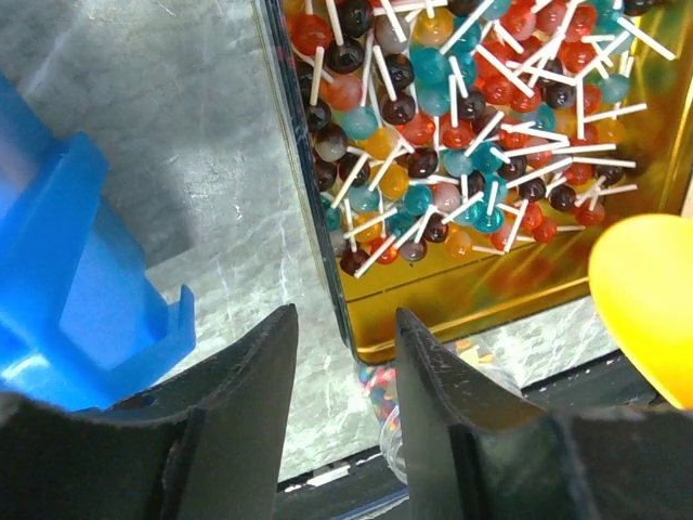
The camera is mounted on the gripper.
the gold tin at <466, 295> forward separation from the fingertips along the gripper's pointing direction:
6.1 cm.
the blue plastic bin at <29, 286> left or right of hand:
Left.
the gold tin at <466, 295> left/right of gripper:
Right.
